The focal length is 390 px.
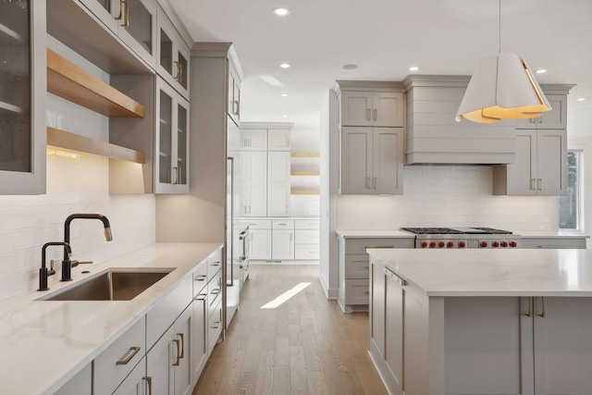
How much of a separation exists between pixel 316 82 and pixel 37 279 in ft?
11.5

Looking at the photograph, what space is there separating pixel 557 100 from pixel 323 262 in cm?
351

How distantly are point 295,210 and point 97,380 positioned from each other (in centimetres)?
652

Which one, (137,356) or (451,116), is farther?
(451,116)

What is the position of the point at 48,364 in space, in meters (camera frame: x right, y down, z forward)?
(-0.63, 0.42, 0.98)

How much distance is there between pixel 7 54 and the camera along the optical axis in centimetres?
115

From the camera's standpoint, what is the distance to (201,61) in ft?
11.3

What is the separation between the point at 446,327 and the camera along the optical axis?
194 cm

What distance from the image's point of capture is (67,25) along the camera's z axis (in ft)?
5.88

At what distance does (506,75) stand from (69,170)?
2.48 m

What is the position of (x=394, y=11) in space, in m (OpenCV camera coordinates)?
(0.70, -1.32, 2.76)

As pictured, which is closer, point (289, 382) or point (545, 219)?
point (289, 382)

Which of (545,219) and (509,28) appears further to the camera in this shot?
(545,219)

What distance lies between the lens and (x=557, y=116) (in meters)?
4.60

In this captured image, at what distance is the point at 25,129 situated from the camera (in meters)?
1.21

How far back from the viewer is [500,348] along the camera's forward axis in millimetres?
1937

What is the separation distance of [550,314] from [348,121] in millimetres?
3004

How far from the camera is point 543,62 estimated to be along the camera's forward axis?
3.76m

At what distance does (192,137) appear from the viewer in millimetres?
3426

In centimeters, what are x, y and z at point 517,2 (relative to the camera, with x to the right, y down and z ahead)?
(148, -131, 260)

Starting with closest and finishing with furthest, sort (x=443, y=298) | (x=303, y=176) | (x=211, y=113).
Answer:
1. (x=443, y=298)
2. (x=211, y=113)
3. (x=303, y=176)

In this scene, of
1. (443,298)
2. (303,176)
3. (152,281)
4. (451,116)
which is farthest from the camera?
(303,176)

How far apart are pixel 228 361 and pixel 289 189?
14.3ft
